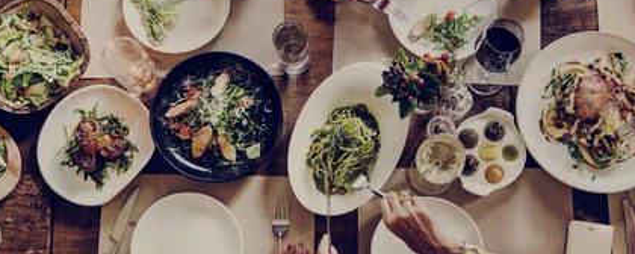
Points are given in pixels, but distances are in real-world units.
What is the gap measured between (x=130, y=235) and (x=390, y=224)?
2.73ft

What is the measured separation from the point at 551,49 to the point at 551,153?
0.34m

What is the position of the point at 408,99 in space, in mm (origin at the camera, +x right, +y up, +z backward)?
(265, 81, -1925)

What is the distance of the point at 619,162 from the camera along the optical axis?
2146 mm

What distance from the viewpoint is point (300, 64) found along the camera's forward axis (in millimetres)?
2161

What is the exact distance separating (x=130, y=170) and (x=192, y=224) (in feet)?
0.87

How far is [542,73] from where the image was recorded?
2205mm

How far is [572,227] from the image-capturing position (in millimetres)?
2125

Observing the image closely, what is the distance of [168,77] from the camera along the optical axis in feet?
6.90

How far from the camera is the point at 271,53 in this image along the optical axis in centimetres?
223

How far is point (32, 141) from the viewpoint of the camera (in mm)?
2124

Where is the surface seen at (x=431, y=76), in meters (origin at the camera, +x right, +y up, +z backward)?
(0.33, 0.15, -1.91)

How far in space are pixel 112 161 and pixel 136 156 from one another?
0.25ft

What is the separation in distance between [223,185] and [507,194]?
3.06 feet

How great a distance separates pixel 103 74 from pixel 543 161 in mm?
1470

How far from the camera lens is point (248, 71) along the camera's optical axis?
214 cm

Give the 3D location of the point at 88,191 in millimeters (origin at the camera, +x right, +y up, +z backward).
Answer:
(-733, -206, -2057)

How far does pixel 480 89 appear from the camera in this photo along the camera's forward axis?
7.24 ft
